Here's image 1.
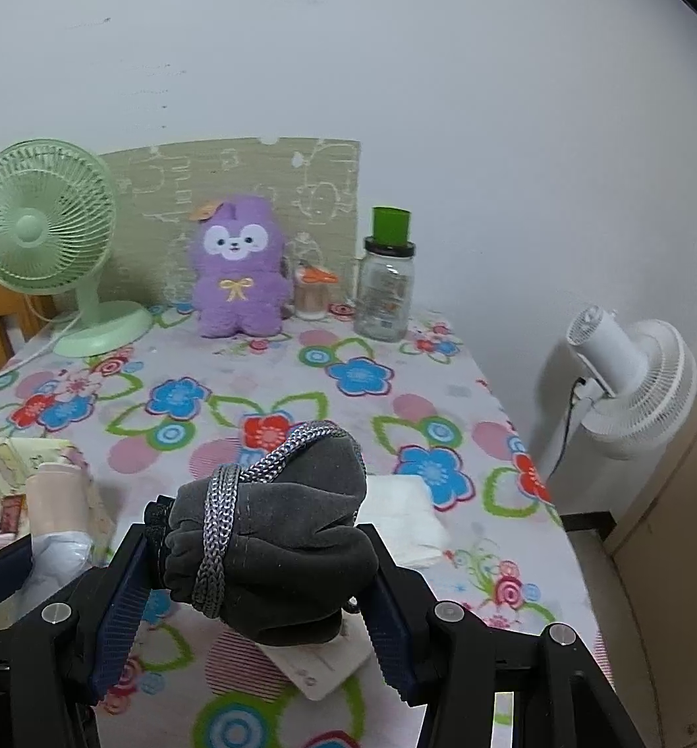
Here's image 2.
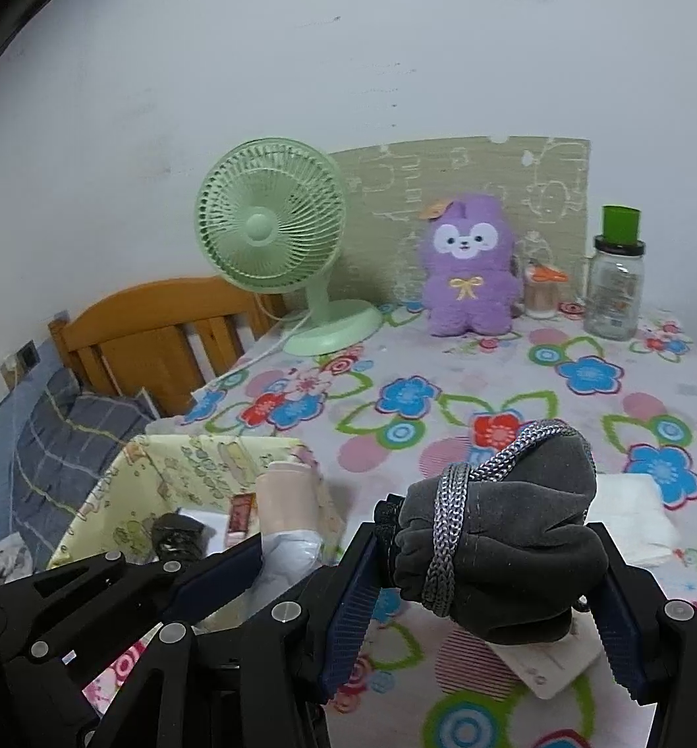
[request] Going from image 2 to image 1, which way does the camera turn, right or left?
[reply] right
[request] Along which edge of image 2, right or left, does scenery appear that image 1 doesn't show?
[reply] left
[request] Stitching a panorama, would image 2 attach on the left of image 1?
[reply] yes
